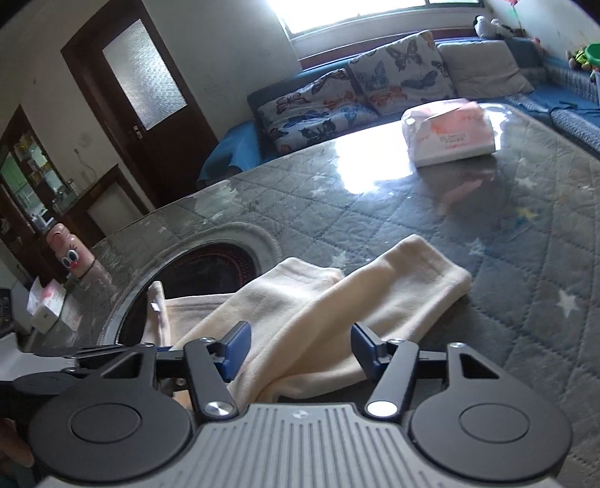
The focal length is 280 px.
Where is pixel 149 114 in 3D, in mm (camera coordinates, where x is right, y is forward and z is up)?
(-1346, 1983, 1302)

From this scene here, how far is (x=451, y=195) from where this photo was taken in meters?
0.268

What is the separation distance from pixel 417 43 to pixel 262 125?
1170mm

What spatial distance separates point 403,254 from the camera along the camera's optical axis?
22.1cm

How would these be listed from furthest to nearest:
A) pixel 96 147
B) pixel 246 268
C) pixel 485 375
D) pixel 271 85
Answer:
pixel 96 147 > pixel 271 85 > pixel 246 268 > pixel 485 375

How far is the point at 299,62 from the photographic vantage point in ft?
5.108

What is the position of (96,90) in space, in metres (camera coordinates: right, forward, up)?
(-1.739, 1.568, 1.447)

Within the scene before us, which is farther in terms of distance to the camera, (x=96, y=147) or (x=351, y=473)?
(x=96, y=147)

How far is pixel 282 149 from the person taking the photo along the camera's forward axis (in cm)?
147.4

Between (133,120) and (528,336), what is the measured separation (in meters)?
2.788

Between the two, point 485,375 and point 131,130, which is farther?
point 131,130

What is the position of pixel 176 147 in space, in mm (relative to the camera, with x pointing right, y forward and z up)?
(-1044, 2067, 954)

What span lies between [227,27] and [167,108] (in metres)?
0.936

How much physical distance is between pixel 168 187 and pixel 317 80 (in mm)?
1620

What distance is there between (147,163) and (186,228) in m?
2.194

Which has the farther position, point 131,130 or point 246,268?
point 131,130

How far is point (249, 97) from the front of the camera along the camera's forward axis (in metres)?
1.637

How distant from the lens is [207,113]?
177.0 cm

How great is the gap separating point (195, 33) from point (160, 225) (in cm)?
174.8

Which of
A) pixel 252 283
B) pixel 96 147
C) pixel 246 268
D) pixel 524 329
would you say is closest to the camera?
pixel 524 329

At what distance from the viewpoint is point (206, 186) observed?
1.231 metres

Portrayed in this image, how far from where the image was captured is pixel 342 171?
0.392 meters

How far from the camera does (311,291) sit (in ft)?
0.709
